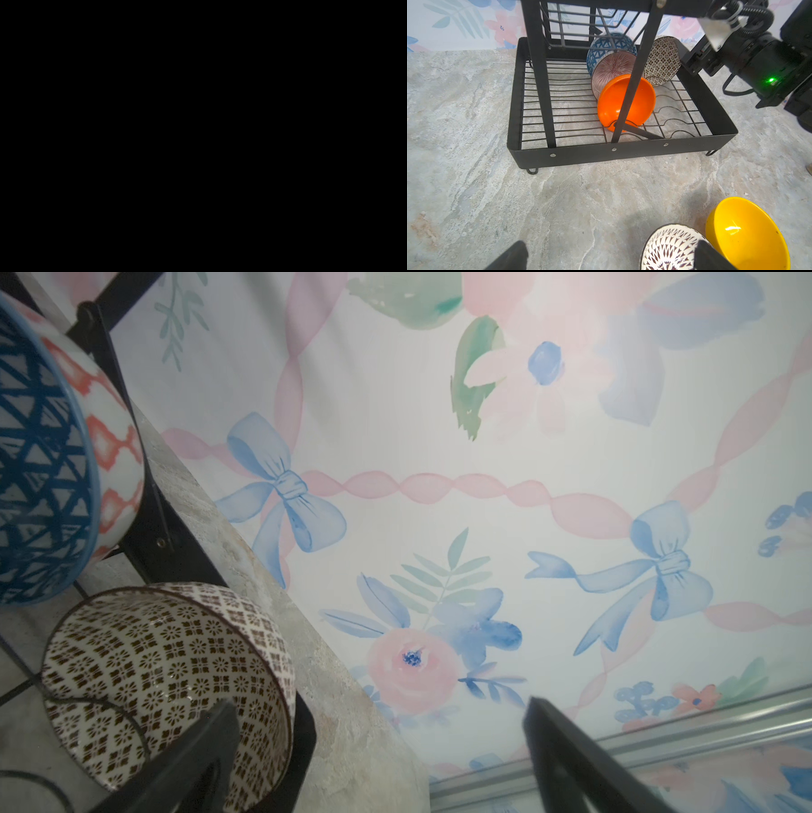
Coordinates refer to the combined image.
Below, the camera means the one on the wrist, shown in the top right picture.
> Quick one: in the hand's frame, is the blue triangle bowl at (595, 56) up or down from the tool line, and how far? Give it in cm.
up by 9
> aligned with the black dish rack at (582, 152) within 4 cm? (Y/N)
N
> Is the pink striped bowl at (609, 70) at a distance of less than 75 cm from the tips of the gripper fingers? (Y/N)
Y
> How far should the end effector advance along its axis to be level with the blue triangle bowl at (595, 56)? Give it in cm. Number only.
34
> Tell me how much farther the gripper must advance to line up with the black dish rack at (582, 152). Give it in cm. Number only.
18
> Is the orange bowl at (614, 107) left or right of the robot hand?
right
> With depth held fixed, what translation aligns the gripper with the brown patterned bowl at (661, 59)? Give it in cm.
right by 13, then up by 8
